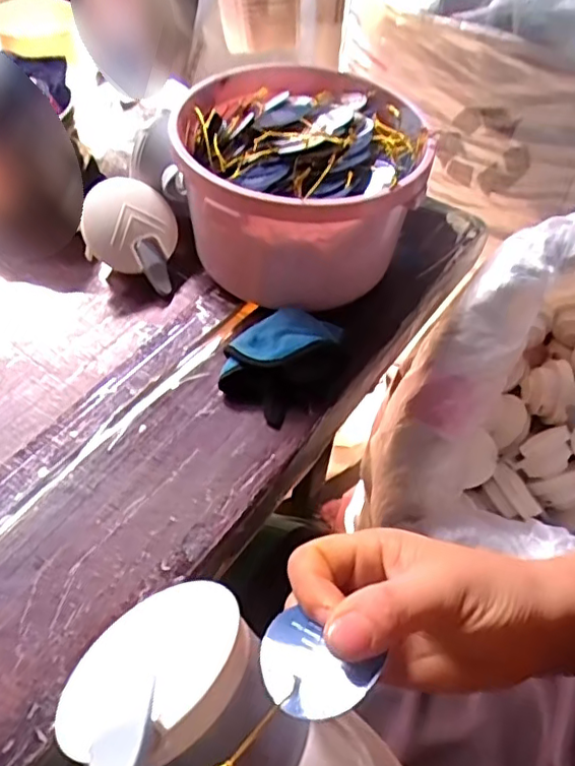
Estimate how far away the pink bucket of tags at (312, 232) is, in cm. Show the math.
Opposite edges: (174, 160), (433, 160)
True span ≈ 24.3 cm
Span in the image = 433 - 174 = 259 px
Focal length ≈ 590 px
Distance = focal length · true span / span in the image = 590 · 24.3 / 259 = 55.4 cm
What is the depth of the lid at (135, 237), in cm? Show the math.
Opposite edges: (103, 180), (169, 295)
True span ≈ 12.5 cm
Span in the image = √((169 - 103)² + (295 - 180)²) = 133 px
Distance = focal length · true span / span in the image = 590 · 12.5 / 133 = 55.5 cm
